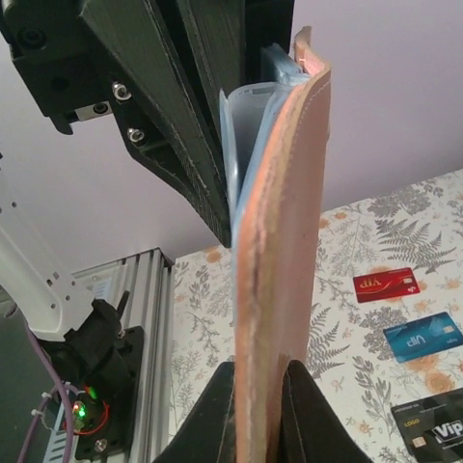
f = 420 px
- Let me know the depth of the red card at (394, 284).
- Close to 591 millimeters.
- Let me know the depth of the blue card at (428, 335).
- Close to 511 millimeters.
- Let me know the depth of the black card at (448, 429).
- Close to 417 millimeters.
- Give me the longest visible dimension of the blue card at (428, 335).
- I make the blue card at (428, 335) about 85 millimeters.
